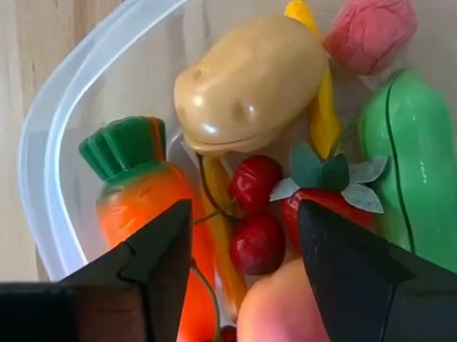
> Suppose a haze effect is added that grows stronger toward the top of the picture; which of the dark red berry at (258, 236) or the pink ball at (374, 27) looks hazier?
the pink ball
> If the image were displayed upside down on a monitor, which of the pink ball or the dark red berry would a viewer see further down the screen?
the pink ball
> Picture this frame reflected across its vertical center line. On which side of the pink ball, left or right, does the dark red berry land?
right
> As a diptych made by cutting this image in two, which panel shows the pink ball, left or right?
right
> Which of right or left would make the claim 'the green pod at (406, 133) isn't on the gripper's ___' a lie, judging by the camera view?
right
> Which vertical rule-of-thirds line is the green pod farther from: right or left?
left
